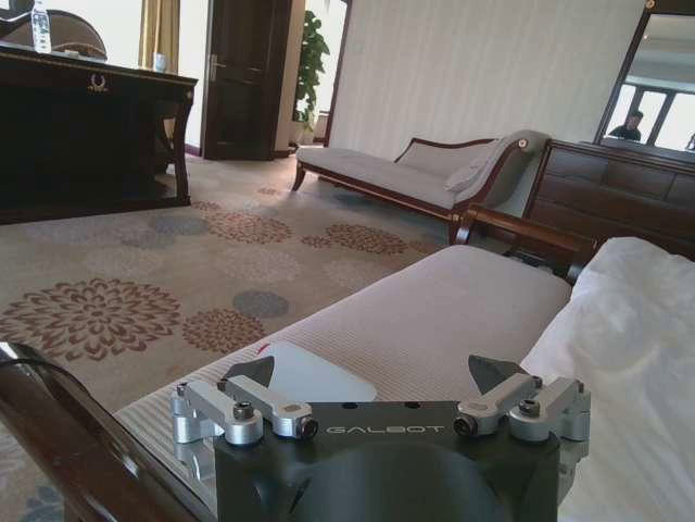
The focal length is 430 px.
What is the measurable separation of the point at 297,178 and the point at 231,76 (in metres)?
1.287

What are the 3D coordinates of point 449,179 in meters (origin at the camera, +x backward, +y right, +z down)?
(-3.161, 0.733, -0.643)

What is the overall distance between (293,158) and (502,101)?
2.554 meters

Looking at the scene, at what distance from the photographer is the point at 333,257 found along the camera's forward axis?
8.135 feet

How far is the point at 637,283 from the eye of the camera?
1.001 metres

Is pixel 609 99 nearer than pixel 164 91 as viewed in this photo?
No

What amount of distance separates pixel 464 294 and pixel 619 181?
2.041m

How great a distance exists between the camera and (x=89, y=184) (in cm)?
260.9

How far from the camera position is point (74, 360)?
51.34 inches

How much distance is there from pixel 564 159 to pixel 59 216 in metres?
2.998

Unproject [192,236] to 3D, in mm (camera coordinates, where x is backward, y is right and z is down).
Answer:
(-2367, -870, -169)

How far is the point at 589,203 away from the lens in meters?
2.734

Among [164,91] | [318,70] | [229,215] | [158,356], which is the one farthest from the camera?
[318,70]

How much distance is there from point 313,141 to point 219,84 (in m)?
1.748

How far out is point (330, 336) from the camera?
86.8 cm

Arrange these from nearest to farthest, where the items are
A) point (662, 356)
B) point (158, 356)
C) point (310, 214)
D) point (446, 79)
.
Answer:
point (662, 356) < point (158, 356) < point (310, 214) < point (446, 79)

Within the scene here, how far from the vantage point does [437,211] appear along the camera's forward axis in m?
3.040

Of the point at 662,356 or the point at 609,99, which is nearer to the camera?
the point at 662,356

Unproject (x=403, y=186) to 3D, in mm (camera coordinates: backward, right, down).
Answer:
(-3146, 394, -591)

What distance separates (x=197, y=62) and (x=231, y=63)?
313 millimetres

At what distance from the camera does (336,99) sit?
4085 mm

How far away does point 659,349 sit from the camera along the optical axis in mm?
654

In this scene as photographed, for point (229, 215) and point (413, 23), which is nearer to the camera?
point (229, 215)
